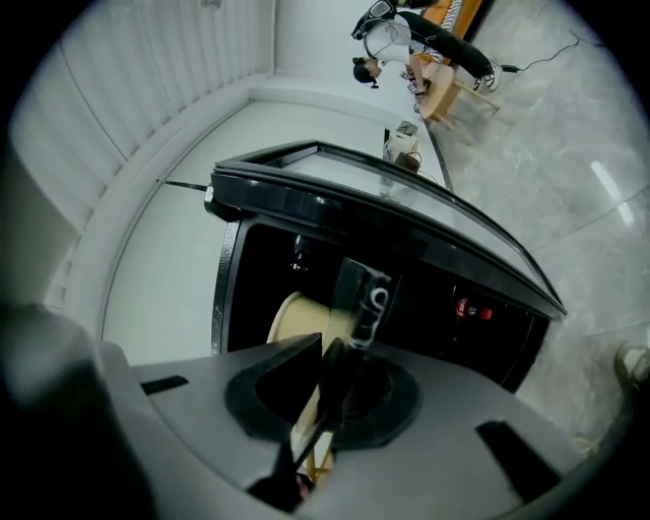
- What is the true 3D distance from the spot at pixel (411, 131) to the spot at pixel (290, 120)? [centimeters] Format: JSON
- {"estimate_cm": 135.9}
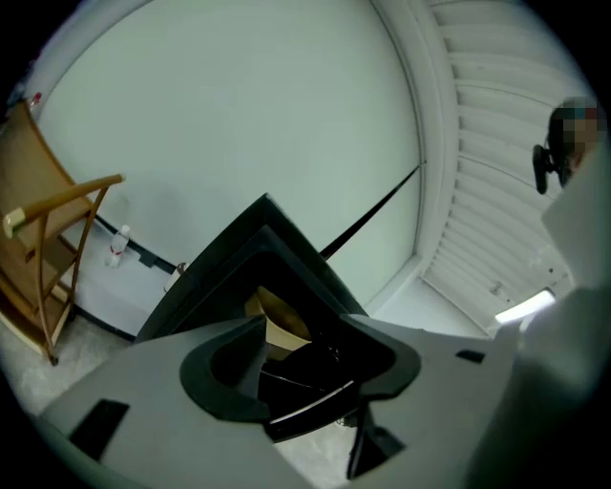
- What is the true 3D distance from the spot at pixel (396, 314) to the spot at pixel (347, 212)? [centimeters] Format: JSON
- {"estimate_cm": 313.5}
